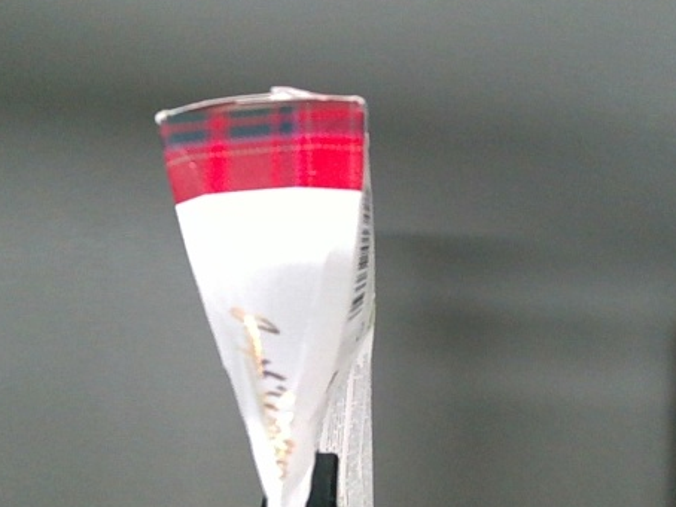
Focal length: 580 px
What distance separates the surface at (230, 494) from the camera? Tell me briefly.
15.5 inches, roughly.

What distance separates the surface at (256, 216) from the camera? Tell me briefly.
4.2 inches, roughly.

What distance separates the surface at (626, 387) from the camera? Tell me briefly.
15.4 inches, roughly.

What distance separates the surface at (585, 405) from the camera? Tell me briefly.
15.4 inches, roughly.

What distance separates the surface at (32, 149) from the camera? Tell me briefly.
15.5 inches, roughly.

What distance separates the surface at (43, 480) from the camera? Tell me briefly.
15.6 inches, roughly.

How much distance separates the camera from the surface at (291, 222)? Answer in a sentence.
It's about 4.2 inches away.

